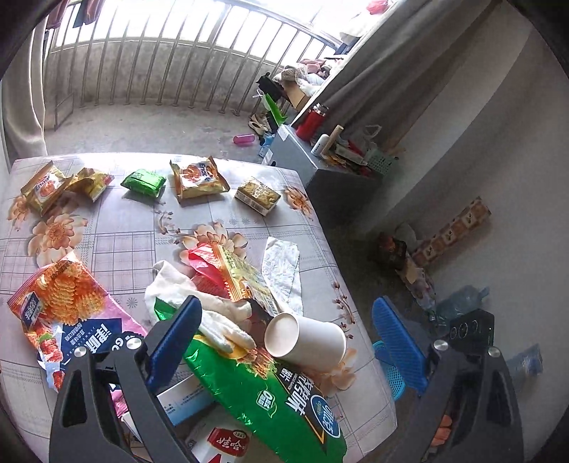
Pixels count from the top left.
Query: Kindly provide the distance between the white paper cup @ (x=305, y=339) and the yellow wrapper @ (x=238, y=274). Round it.
Result: 4 inches
Query: Kindly provide the distance between the small box @ (x=258, y=194) and the grey cabinet @ (x=320, y=170). Round it.
Result: 21 inches
Query: Kindly provide the distance between the white glove @ (x=213, y=313) and the tissue @ (x=284, y=267). Round it.
Result: 8 inches
Query: Kindly provide the distance between the large green chip bag @ (x=270, y=395) and the point at (x=293, y=395). Round it.
Result: 1 inch
